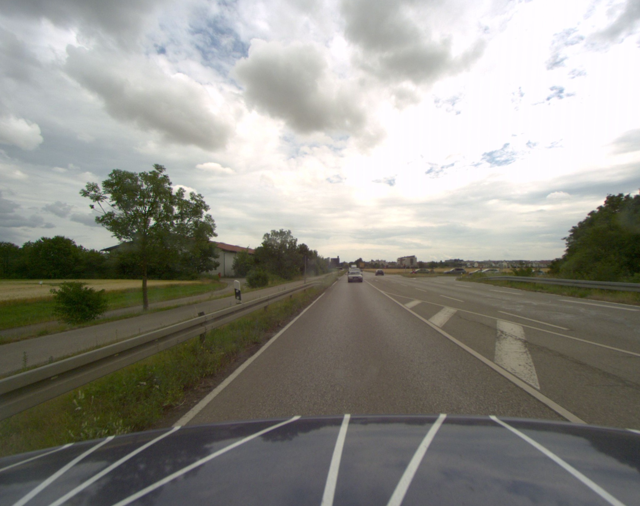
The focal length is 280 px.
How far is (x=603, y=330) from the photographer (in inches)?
239

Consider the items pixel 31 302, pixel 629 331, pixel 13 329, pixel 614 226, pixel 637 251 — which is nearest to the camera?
pixel 629 331

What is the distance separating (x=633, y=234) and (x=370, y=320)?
20064mm

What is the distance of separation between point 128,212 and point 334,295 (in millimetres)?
11000

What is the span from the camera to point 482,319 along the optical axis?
809cm

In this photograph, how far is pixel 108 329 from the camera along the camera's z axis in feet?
32.1

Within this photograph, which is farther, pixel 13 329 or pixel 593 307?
pixel 13 329

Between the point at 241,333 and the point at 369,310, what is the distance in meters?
5.75

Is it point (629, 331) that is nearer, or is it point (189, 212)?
point (629, 331)

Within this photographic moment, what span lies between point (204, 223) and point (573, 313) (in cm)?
1656

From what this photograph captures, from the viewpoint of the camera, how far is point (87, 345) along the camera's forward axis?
761 cm

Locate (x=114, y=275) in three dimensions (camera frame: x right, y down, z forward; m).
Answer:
(-33.76, 4.01, 50.86)

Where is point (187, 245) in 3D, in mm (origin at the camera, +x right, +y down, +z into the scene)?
(-6417, -299, 14846)

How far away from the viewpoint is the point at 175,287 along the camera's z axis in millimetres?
35080

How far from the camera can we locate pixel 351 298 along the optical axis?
618 inches

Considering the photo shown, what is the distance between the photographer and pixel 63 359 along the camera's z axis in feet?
21.1

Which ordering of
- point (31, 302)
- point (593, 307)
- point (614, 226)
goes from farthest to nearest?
point (31, 302) → point (614, 226) → point (593, 307)

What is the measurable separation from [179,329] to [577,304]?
48.1 ft

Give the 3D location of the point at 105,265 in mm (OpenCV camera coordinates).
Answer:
(-35640, 2357, 51664)

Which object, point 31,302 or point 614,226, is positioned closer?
point 614,226

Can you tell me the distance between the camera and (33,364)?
6196 millimetres

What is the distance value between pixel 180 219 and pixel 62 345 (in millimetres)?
7763

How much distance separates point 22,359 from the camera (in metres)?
6.61
